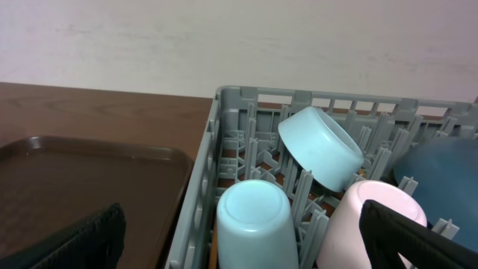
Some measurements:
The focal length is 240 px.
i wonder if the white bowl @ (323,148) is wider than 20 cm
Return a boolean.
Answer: false
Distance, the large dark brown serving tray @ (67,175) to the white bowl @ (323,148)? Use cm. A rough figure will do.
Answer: about 35 cm
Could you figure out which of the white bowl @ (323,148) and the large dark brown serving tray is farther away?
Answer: the large dark brown serving tray
